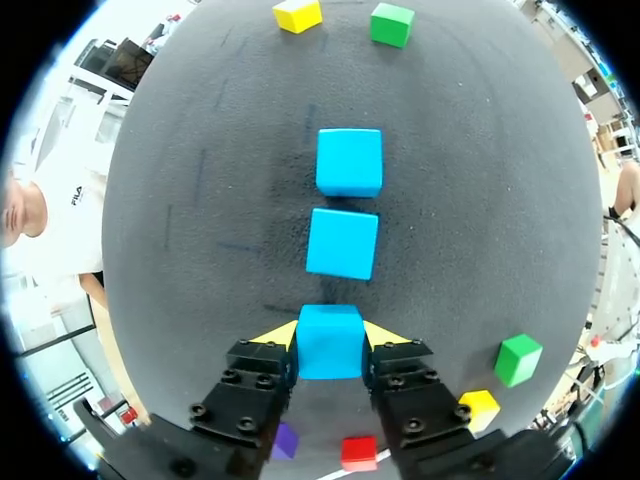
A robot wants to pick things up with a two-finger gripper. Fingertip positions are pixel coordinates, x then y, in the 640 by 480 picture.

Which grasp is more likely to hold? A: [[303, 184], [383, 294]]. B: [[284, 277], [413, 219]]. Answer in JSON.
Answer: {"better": "B", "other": "blocked"}

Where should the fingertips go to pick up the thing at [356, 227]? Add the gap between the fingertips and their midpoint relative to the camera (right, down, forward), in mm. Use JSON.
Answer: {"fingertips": [[297, 236], [390, 248]], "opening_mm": 53, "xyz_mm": [8, -1, 117]}

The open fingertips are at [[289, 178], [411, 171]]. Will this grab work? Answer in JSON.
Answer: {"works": true}

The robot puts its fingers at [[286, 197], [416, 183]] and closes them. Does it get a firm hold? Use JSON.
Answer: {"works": false, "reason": "blocked"}

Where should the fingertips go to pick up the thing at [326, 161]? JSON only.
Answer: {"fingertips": [[305, 170], [396, 170]]}

